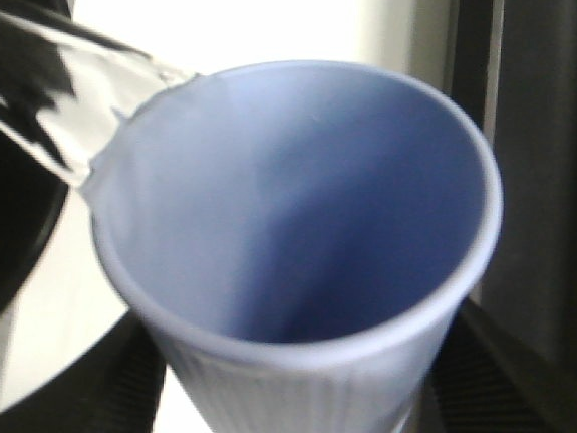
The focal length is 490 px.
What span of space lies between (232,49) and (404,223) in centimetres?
30.4

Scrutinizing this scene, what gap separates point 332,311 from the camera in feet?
0.601

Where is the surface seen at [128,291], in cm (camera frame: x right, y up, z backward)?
(-2.7, -1.3, -8.5)

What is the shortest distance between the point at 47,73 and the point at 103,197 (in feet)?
0.189

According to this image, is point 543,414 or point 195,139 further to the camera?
point 195,139

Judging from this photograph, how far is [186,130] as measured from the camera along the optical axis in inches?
5.11

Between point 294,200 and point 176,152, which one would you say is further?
point 294,200

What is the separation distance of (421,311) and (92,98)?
0.348ft

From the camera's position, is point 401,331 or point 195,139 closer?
point 401,331

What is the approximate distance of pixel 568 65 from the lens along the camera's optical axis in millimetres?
318

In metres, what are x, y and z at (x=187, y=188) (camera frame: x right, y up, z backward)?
(-0.027, 0.008, -0.133)

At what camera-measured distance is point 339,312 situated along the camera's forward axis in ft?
0.598

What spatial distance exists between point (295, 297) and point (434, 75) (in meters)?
0.256

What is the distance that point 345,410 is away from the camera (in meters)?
0.094

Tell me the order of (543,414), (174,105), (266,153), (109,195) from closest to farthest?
1. (543,414)
2. (109,195)
3. (174,105)
4. (266,153)

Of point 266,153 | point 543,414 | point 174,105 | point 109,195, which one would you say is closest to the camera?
point 543,414

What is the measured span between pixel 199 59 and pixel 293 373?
0.362 metres

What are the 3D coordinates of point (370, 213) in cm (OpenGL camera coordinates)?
(2.5, 0.1, -14.9)

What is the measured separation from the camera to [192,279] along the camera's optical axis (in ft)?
0.458

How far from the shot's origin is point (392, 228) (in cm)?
14.3

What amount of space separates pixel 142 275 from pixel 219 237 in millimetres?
41

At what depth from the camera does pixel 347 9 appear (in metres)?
0.384

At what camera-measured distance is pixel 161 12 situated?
0.408m
